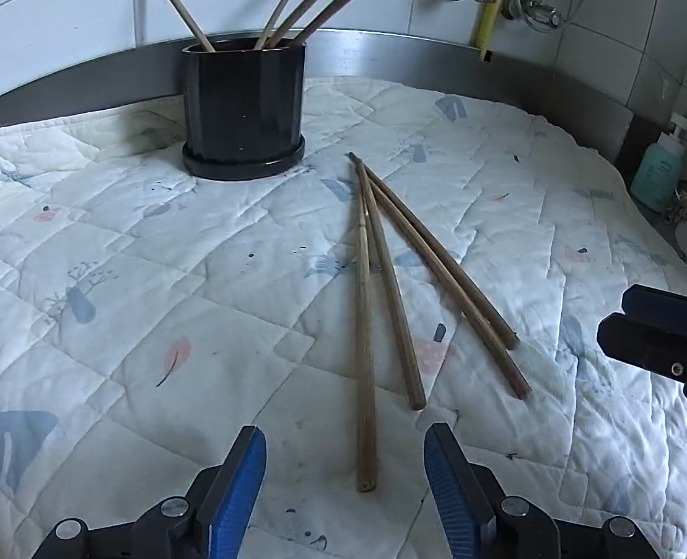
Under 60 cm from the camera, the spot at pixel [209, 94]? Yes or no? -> yes
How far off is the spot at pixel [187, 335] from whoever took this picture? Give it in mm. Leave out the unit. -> 180
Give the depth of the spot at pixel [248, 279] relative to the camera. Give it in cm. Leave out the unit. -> 21.4
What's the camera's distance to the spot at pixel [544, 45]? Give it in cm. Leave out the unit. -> 51.4
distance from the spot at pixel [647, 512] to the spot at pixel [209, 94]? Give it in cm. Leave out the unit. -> 39.2
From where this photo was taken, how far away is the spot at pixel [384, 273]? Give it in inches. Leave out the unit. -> 8.9
